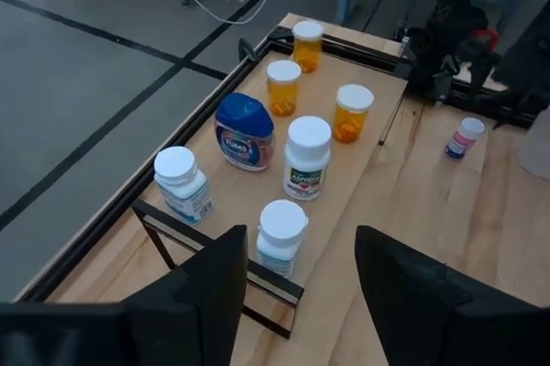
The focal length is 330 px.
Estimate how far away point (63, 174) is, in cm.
161.0
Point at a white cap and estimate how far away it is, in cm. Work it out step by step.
Pixel: (353, 95)
Opposite edges: (337, 98), (373, 98)
Size in the image = 373 - 337 = 36 px
Actual size ≈ 4.4 cm
Depth = focal length · actual size / size in the image = 330 · 4.4 / 36 = 40.3 cm
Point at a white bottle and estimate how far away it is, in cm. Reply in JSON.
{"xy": [182, 182], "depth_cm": 31.6}
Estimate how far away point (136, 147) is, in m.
1.717
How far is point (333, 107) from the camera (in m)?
0.485
